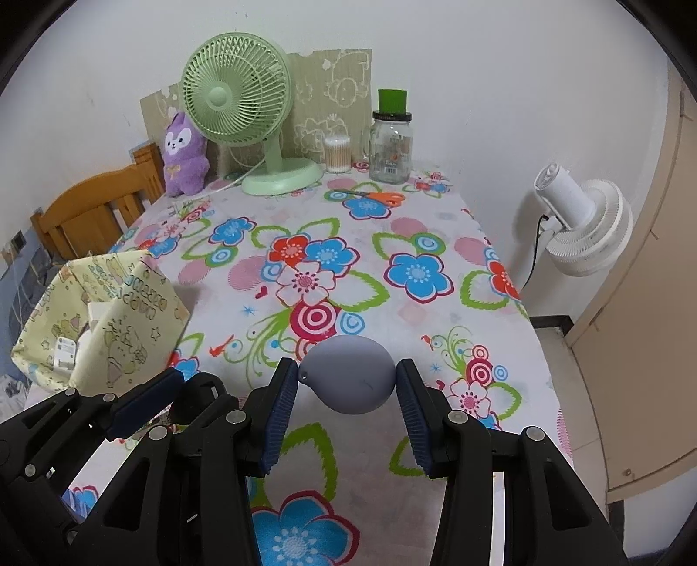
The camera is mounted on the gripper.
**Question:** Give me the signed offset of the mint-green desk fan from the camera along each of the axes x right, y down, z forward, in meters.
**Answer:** (-0.163, -0.310, 0.282)

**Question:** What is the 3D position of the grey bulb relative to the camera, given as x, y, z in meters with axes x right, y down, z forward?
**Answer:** (0.002, 0.033, 0.117)

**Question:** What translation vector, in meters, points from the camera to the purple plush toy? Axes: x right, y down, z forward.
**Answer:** (-0.361, -0.311, 0.465)

